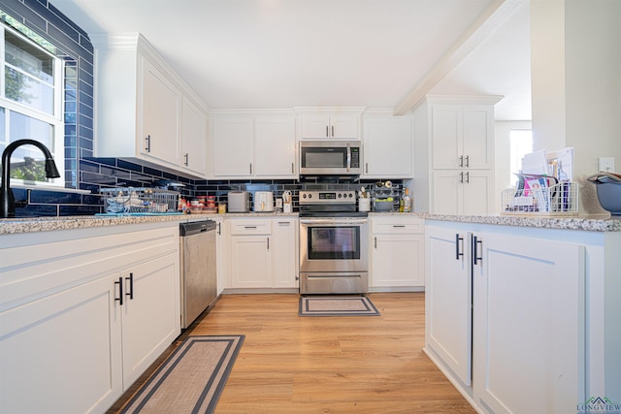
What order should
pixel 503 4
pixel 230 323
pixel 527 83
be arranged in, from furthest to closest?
pixel 527 83, pixel 230 323, pixel 503 4

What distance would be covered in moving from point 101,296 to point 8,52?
1.53 m

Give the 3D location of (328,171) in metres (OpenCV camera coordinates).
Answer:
(0.22, -0.43, 3.23)

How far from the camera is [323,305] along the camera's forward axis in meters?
2.68

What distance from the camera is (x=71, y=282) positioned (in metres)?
0.99

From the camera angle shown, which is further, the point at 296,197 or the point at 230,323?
the point at 296,197

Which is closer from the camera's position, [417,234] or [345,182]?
[417,234]

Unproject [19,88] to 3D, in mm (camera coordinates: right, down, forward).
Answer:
(-1710, -697, 1588)

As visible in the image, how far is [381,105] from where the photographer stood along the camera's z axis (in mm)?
3281

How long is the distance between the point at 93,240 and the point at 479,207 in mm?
3483

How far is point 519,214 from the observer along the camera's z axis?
3.95ft

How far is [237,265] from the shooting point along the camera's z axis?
9.96 feet

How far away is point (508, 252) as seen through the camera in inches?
40.4

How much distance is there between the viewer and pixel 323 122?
332 cm

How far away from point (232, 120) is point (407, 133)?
7.25 ft

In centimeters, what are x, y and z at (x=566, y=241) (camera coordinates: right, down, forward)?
(75, 10, 80)

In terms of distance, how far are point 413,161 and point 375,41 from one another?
1.75 metres

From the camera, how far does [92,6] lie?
168cm

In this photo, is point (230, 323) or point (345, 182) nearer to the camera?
point (230, 323)

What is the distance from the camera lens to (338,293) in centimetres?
301

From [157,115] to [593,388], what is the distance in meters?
2.82

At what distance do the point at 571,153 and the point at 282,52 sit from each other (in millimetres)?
1930

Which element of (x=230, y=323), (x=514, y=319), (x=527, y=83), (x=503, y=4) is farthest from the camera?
(x=527, y=83)
